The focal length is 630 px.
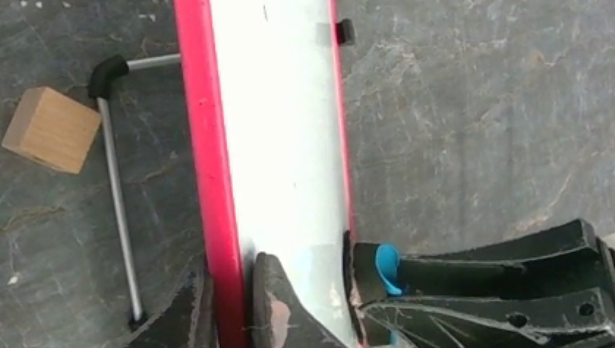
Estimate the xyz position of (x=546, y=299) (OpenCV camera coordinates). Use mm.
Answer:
(122, 65, 339)

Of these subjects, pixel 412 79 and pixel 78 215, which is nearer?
pixel 78 215

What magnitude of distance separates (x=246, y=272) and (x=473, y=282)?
0.270 m

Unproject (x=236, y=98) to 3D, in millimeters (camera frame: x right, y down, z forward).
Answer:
(-15, -16, 132)

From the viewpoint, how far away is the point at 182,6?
11.7 centimetres

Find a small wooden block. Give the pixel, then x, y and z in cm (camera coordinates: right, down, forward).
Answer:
[50,129], at (-11.3, -2.0, 26.9)

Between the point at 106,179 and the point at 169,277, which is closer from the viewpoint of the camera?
the point at 106,179

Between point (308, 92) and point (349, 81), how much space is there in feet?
0.632

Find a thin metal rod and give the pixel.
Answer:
(116, 196)

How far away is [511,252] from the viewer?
36.5 centimetres

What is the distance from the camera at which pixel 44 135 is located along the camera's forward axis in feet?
0.878

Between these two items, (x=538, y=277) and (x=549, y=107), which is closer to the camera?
(x=538, y=277)

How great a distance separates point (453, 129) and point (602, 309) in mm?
219

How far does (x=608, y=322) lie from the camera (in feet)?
1.038

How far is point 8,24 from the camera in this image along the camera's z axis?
0.281 m

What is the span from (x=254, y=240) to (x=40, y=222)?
0.199 metres

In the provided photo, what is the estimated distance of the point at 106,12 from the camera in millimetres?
313

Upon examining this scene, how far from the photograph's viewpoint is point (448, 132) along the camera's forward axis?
1.671ft

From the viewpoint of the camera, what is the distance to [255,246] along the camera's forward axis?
0.456 feet
